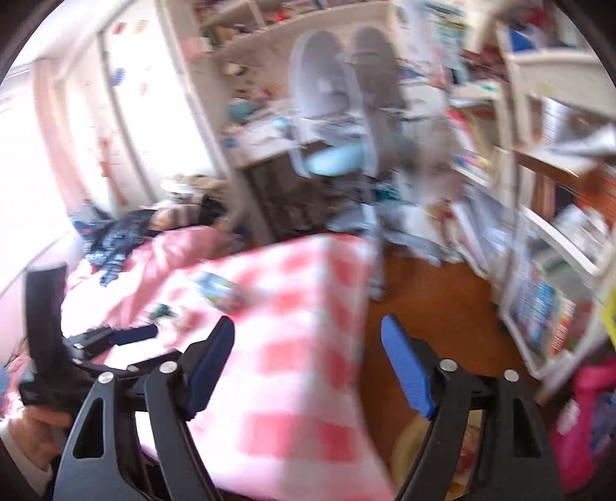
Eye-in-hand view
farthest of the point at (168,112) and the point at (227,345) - the point at (168,112)
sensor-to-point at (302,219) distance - 159.0 cm
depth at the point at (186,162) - 120.1 cm
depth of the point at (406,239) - 96.9 cm
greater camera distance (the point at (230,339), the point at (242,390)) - the point at (242,390)
